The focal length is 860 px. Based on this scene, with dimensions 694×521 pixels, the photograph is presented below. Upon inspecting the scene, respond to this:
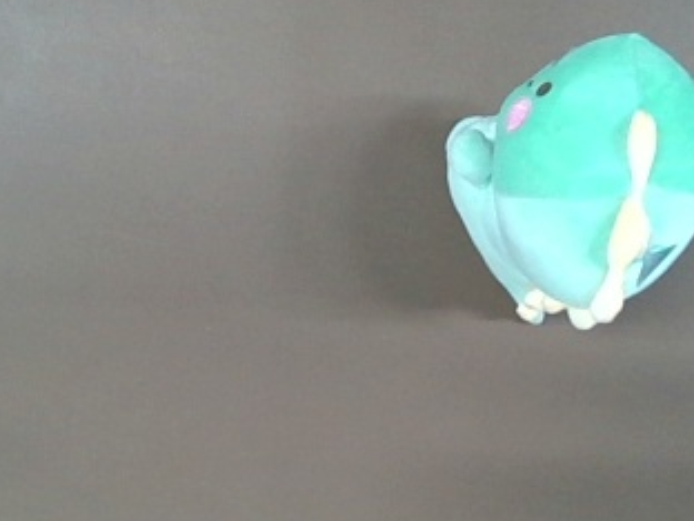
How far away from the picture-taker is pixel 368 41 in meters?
0.548

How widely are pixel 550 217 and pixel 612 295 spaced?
0.046 meters

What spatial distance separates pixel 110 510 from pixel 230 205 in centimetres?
22.5

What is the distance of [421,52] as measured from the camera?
21.60 inches

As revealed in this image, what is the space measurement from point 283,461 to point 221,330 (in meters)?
0.098

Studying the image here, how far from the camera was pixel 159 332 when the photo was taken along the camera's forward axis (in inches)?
22.34

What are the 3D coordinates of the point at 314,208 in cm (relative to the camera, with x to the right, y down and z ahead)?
(-2.1, -3.4, 55.9)

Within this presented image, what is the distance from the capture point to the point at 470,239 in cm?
56.0

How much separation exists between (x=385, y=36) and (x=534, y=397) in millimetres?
253

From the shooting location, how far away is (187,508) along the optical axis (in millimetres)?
580

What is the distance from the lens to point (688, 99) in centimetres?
39.4

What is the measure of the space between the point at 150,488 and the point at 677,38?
45.1 cm

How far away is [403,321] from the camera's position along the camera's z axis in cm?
56.6

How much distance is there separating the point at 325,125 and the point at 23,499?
1.074 ft

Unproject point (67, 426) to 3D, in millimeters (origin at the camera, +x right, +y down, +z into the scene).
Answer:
(-189, 112, 574)

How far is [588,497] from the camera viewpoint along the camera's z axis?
1.895 feet

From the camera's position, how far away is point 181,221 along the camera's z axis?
560mm

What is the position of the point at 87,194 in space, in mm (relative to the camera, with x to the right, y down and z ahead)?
(-170, -43, 558)
